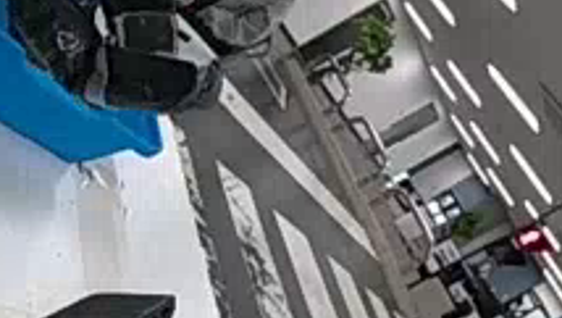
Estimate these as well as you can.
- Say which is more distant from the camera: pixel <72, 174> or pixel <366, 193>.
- pixel <366, 193>
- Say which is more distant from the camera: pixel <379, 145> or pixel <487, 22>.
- pixel <379, 145>
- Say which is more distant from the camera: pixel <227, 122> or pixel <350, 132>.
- pixel <350, 132>
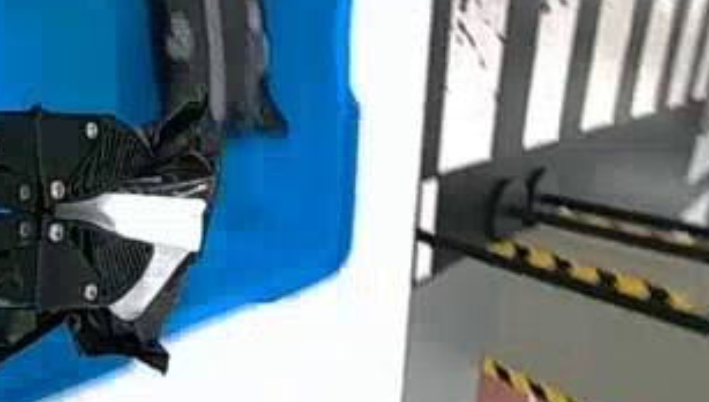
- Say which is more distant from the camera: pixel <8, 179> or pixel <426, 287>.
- pixel <426, 287>
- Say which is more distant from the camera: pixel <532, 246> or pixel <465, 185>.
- pixel <532, 246>
